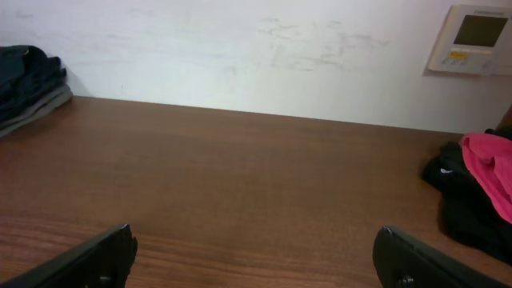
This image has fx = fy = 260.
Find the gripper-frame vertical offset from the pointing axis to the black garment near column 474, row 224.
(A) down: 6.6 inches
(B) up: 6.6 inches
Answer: A
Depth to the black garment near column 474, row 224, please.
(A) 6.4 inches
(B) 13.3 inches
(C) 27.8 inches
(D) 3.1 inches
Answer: B
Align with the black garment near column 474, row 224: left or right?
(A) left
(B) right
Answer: B
